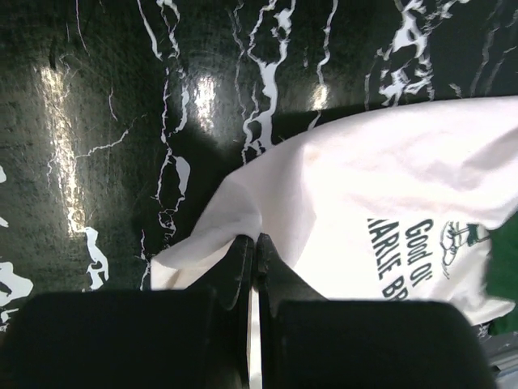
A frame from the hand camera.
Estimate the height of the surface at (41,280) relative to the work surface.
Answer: Around 0.0 cm.
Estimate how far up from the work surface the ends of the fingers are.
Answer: Around 7.5 cm.
